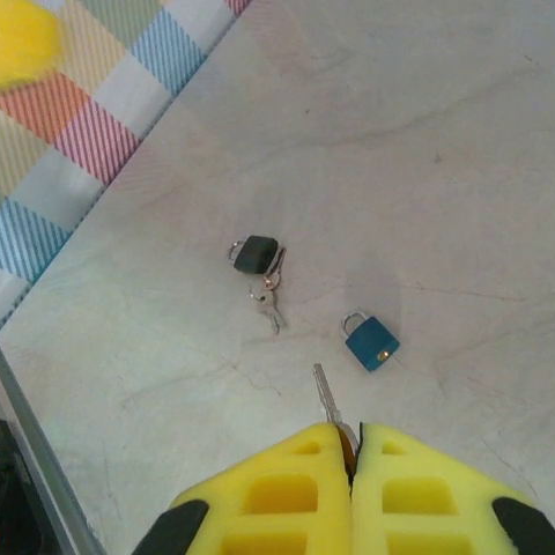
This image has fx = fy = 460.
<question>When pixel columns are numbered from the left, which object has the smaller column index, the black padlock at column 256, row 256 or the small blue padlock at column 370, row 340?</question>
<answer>the black padlock</answer>
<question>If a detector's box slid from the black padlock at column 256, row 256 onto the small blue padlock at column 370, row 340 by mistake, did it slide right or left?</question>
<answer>right</answer>
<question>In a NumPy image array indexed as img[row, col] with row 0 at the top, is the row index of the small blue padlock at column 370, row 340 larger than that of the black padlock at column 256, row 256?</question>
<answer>yes</answer>
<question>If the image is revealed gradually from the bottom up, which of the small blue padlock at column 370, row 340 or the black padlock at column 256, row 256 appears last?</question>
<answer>the black padlock</answer>
